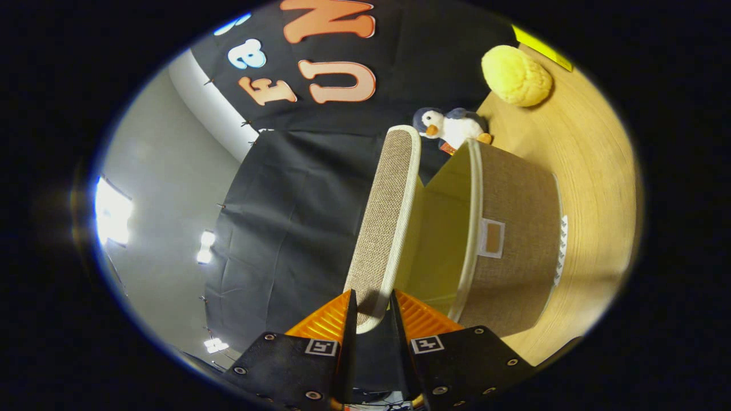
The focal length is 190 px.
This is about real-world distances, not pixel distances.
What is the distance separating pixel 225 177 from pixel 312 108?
1912 millimetres

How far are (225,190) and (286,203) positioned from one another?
1.664 metres

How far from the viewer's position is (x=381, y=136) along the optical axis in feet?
3.194

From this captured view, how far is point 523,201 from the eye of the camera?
0.157m

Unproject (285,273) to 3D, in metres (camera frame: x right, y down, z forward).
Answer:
(-0.481, 0.387, 0.927)

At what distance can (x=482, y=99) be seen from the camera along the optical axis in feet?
1.568

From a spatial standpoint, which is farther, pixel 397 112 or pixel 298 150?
pixel 298 150

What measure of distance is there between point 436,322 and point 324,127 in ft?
3.892

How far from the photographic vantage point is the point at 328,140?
104.6 cm

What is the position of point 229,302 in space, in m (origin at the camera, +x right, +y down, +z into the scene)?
(-0.982, 0.710, 0.871)

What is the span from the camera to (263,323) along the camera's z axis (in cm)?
83.0

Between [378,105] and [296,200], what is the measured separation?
742mm

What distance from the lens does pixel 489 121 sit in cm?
42.3

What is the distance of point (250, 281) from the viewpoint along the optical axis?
0.920 metres

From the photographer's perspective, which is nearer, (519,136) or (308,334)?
(308,334)

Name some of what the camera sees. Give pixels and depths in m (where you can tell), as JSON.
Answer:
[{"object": "plush penguin", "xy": [454, 127], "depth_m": 0.440}, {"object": "yellow fuzzy ball", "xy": [515, 76]}, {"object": "wooden table", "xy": [588, 171]}]

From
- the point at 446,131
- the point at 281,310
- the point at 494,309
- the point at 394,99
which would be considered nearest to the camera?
the point at 494,309

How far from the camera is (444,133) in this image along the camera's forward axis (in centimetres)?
48.0
